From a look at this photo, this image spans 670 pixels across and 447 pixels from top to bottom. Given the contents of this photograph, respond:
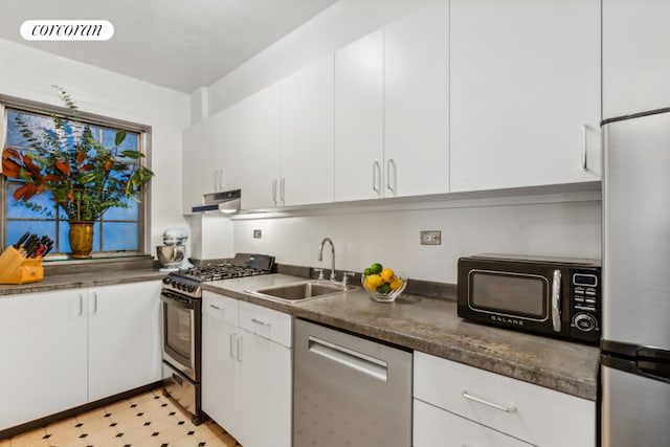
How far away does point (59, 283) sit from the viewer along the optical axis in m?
2.20

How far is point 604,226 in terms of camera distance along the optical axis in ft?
2.65

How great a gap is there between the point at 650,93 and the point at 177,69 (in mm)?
3117

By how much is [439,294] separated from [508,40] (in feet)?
3.77

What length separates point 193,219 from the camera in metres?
3.23

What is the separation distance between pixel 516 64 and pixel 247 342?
1.78 m

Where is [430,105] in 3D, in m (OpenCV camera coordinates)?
(0.40, -0.50, 1.40)

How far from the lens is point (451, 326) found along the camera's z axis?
123 centimetres

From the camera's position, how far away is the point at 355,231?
2139 mm

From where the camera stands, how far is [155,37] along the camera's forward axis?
7.80 ft

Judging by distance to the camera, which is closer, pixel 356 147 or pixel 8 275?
pixel 356 147

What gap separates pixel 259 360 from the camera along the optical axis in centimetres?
176

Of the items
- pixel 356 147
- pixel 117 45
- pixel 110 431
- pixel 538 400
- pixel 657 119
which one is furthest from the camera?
pixel 117 45

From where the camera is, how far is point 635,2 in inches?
37.4

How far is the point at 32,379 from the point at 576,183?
3064 millimetres

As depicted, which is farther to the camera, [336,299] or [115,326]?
[115,326]

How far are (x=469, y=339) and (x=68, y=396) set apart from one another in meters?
2.60

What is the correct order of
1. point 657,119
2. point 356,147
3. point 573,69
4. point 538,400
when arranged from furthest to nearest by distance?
point 356,147 → point 573,69 → point 538,400 → point 657,119

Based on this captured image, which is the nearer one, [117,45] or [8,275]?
[8,275]

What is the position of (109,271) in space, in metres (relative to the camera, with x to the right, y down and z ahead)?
(-1.90, 0.40, 2.80)

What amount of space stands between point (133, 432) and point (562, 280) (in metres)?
2.50

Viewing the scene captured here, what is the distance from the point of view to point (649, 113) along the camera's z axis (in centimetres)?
74

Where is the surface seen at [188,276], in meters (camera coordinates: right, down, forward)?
(-1.03, 0.38, 2.36)
